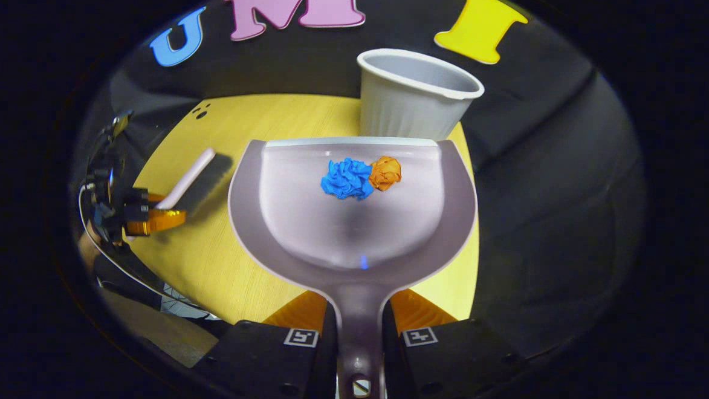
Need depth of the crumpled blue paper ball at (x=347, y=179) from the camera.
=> Approximately 174 millimetres.
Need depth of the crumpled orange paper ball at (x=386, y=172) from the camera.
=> Approximately 173 millimetres.
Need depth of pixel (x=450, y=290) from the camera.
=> Approximately 204 millimetres.
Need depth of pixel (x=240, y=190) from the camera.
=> Approximately 147 millimetres.
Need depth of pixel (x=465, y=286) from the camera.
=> Approximately 206 millimetres.
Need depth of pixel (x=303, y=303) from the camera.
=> Approximately 102 millimetres.
